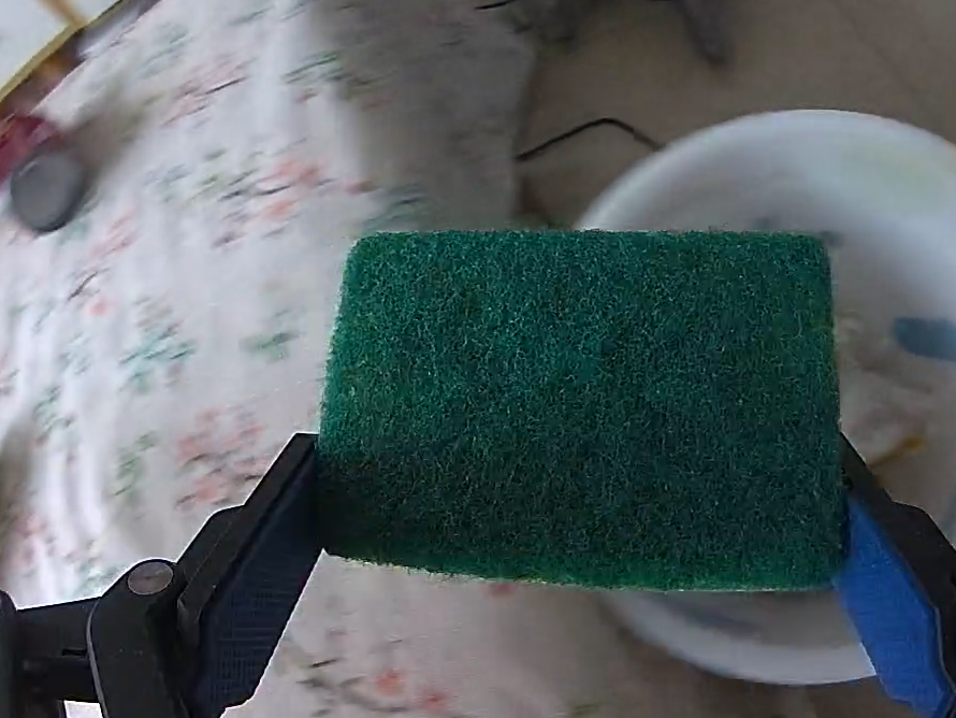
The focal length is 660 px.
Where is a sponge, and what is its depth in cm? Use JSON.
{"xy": [562, 407], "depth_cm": 9.8}
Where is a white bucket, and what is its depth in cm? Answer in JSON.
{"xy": [931, 242], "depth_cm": 23.5}
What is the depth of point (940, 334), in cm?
27.4
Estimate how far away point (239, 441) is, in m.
0.21
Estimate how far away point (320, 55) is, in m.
0.29
